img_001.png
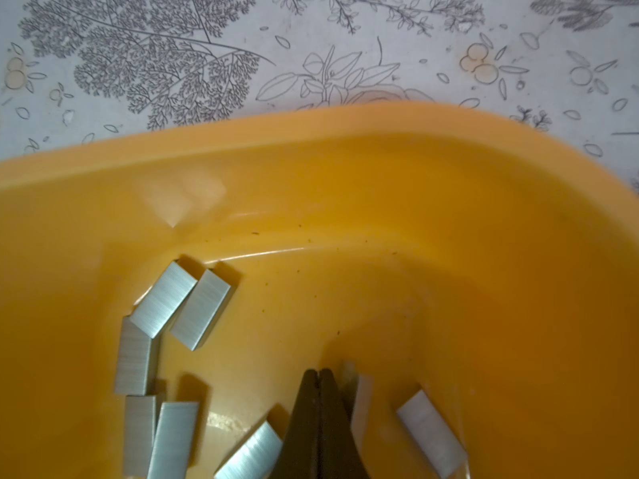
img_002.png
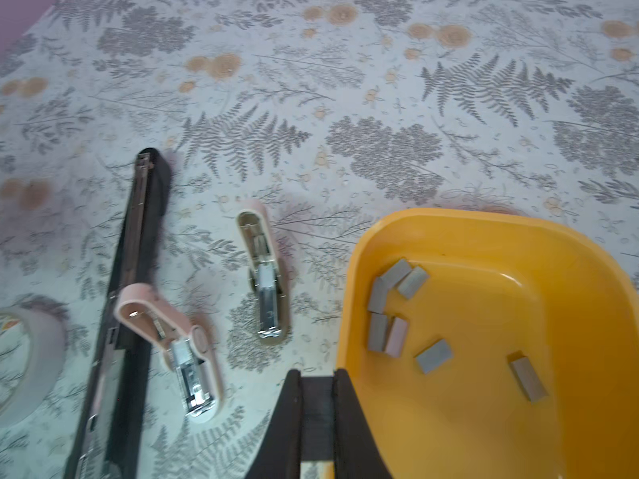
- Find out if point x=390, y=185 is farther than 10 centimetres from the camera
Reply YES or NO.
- YES
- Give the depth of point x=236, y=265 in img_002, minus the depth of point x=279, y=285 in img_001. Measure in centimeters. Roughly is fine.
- 15 centimetres
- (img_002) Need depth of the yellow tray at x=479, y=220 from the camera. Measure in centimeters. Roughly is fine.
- 18 centimetres
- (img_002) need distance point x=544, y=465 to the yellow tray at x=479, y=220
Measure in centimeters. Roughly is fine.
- 16 centimetres
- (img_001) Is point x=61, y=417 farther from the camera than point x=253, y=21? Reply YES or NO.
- NO
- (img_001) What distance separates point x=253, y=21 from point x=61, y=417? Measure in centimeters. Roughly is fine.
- 16 centimetres
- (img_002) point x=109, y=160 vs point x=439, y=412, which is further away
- Point x=109, y=160
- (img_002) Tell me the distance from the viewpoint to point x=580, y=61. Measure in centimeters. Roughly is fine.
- 29 centimetres
